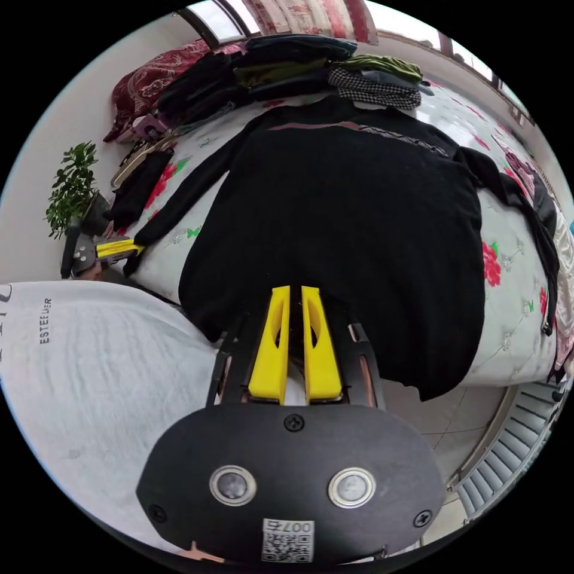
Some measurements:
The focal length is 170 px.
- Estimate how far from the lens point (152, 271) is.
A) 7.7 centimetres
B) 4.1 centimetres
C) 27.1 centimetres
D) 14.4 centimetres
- C)
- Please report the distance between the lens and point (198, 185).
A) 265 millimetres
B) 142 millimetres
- A)
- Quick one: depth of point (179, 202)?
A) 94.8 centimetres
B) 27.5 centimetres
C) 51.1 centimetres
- B)
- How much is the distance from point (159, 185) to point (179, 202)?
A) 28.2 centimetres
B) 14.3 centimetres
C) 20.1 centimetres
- C)
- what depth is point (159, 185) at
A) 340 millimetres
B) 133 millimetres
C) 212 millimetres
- A)
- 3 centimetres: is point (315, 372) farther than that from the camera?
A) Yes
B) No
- A)
